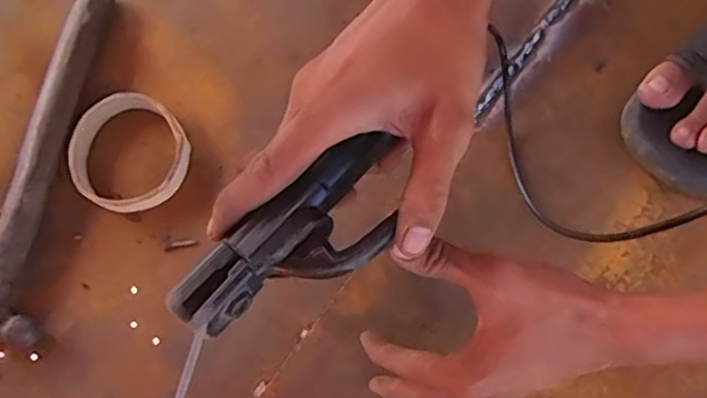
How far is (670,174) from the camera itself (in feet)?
1.40

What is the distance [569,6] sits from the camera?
0.49 m

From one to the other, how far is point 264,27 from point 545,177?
255 mm

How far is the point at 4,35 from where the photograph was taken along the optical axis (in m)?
0.50

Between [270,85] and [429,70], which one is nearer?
[429,70]

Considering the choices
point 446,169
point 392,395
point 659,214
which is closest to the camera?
point 446,169

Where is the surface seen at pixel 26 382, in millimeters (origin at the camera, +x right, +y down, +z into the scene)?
(-236, 134, 428)

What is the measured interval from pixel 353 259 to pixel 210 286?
0.07 meters

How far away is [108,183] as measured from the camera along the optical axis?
1.538 ft

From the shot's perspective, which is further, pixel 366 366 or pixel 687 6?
pixel 687 6

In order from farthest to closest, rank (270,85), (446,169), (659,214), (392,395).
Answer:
1. (270,85)
2. (659,214)
3. (392,395)
4. (446,169)

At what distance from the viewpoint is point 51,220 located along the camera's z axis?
455mm

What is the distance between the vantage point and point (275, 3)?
0.50 meters

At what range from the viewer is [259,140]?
48.0cm

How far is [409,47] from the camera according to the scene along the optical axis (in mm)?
274

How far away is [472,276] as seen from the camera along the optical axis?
295mm

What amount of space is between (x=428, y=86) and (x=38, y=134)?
0.33 m

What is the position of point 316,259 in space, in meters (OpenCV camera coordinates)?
(-0.017, 0.030, 0.282)

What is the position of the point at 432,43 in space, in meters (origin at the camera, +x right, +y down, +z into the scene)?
(0.037, -0.069, 0.277)

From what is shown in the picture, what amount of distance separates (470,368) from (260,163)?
0.512 ft

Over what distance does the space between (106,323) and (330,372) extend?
0.559 feet

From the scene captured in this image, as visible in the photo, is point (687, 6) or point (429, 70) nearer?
point (429, 70)

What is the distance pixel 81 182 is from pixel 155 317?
0.12m
